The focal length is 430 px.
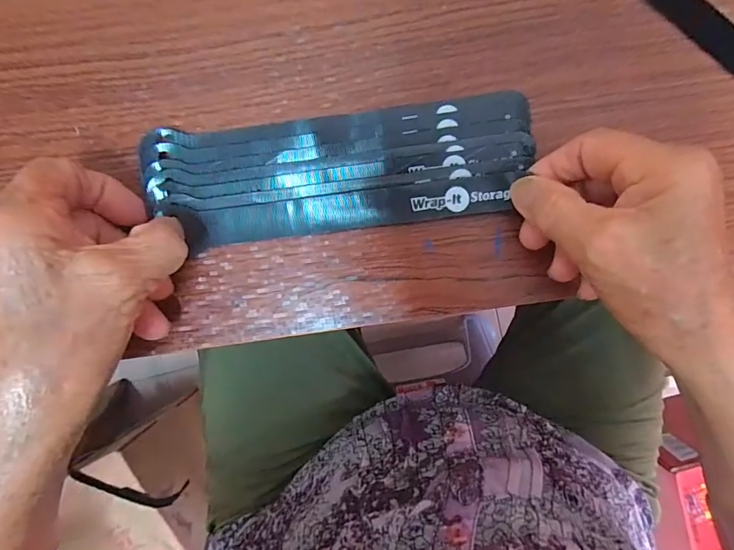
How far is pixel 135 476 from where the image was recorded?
1.918 ft

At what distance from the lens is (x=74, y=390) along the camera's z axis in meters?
0.178

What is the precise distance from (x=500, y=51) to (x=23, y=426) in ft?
0.881

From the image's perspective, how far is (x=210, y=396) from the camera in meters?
0.351

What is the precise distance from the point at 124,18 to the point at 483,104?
19.6cm

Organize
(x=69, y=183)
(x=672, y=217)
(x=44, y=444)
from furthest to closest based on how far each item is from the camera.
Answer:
1. (x=69, y=183)
2. (x=44, y=444)
3. (x=672, y=217)

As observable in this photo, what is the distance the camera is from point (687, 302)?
152 millimetres

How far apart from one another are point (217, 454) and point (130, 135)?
0.248m

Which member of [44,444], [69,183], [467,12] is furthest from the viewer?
[467,12]

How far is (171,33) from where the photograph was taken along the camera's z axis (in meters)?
0.242

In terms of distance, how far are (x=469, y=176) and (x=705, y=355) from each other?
0.437 feet

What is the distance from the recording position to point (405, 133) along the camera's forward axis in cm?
22.7

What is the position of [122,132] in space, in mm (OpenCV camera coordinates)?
(-128, -75, 243)

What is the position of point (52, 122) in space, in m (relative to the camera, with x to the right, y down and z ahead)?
(-0.163, -0.080, 0.244)

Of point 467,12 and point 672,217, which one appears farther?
point 467,12

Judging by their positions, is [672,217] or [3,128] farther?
[3,128]

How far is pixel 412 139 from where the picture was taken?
226 mm

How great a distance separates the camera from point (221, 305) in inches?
9.67

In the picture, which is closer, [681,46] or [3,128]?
[681,46]

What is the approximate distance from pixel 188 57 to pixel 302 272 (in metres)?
0.128

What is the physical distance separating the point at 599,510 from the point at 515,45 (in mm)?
293

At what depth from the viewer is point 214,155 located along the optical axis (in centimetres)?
23.4

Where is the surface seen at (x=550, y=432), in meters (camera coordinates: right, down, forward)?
(0.146, 0.125, 0.328)
